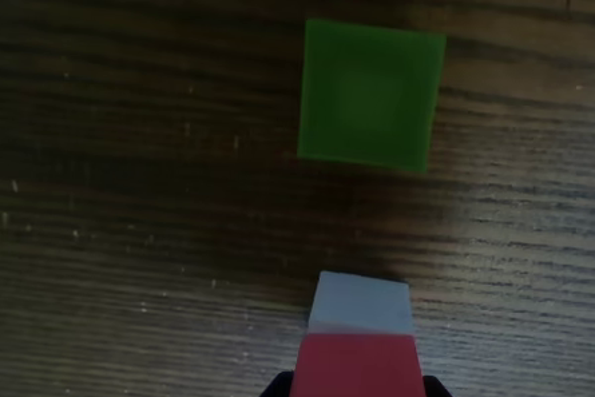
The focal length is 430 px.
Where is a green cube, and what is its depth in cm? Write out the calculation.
Pixel: (371, 66)
Endpoints: (360, 163), (376, 28)
Apparent span = √((376 − 360)² + (163 − 28)²) = 136 px
Real span ≈ 2.5 cm
Distance = focal length × real span ÷ apparent span = 430 × 2.5 ÷ 136 = 7.9 cm
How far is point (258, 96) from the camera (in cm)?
10.9
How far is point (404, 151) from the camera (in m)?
0.09
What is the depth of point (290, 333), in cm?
13.5
